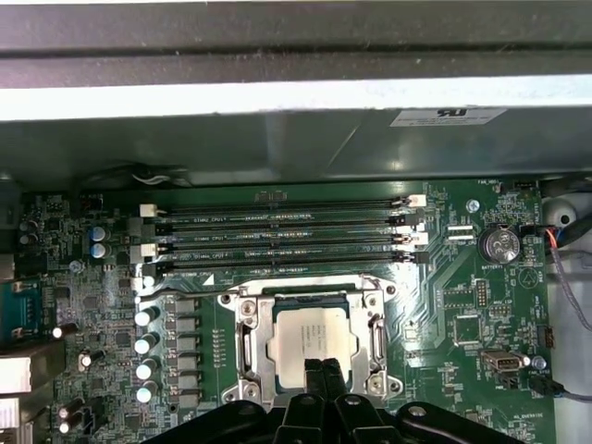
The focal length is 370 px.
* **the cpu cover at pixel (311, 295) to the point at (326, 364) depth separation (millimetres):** 59
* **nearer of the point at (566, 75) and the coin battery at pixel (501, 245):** point at (566, 75)
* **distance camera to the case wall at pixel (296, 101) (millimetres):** 61
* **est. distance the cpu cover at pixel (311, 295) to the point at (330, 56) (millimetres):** 159
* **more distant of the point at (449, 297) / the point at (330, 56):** point at (449, 297)
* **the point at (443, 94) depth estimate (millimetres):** 62
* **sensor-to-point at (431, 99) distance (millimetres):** 62
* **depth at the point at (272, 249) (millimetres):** 208
